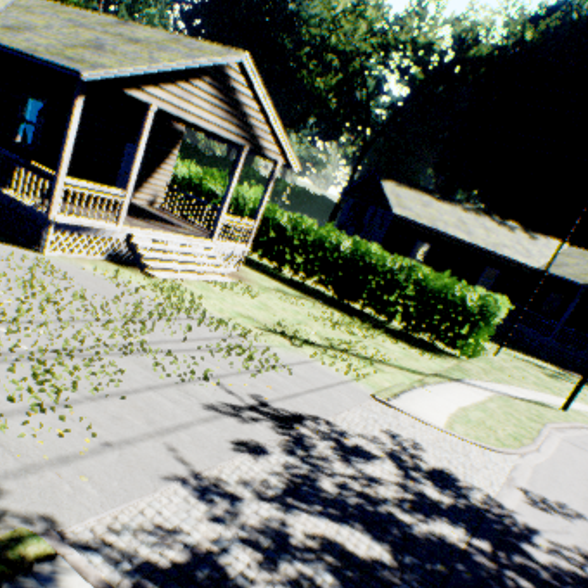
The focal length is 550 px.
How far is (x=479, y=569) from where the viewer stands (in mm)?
7774

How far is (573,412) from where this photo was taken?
21.7 m

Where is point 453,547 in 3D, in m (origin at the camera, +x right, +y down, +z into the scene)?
(2.32, 3.73, 8.06)

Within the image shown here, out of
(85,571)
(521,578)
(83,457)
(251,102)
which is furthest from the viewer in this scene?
(251,102)

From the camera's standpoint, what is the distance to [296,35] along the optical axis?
6503 centimetres

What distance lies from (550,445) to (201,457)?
481 inches

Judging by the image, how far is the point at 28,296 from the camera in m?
10.8

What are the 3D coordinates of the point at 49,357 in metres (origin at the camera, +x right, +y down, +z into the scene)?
(-4.09, 1.03, 8.71)

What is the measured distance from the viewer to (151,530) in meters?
5.59

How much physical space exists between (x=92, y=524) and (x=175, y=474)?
1.71 meters

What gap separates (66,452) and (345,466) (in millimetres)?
4778

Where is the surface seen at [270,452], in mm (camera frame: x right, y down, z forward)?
(-383, 2556, 8674)

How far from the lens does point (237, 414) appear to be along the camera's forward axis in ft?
31.5

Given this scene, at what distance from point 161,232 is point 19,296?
8007 millimetres

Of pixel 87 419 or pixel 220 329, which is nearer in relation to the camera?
pixel 87 419

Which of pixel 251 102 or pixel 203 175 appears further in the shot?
pixel 203 175

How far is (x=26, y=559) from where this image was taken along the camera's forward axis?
4365mm

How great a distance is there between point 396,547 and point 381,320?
18470mm

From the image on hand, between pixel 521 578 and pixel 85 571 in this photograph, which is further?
pixel 521 578

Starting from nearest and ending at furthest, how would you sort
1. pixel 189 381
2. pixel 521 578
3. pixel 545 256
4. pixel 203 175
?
pixel 521 578, pixel 189 381, pixel 203 175, pixel 545 256

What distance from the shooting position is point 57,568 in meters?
4.43

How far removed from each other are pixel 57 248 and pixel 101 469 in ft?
33.1

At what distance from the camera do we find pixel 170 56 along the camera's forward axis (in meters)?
15.7
